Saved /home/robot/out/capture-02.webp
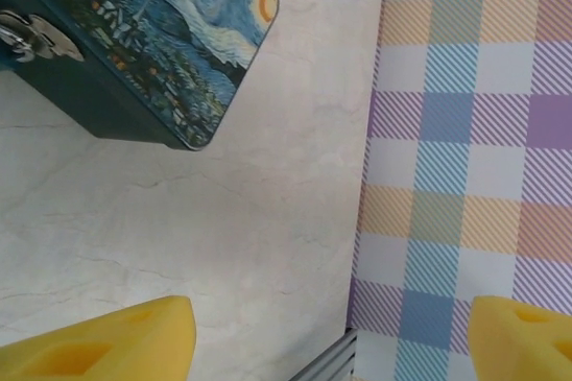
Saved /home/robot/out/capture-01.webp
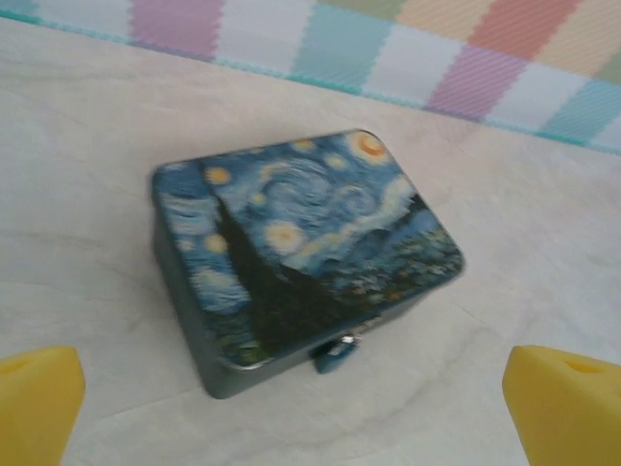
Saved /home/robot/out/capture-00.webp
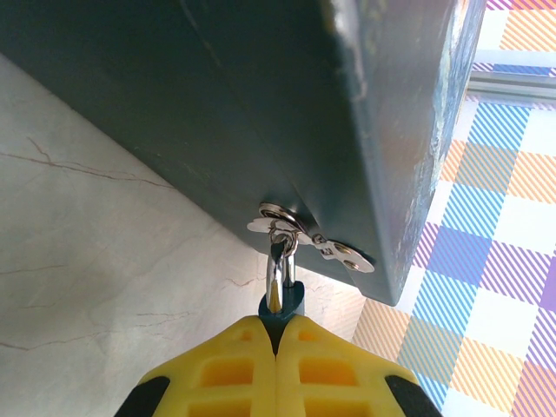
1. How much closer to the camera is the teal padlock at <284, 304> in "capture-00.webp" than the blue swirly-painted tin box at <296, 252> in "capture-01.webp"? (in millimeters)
149 mm
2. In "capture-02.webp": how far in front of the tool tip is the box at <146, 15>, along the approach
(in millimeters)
approximately 120 mm
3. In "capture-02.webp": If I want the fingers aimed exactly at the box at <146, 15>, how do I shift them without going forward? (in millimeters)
left 80 mm, up 52 mm
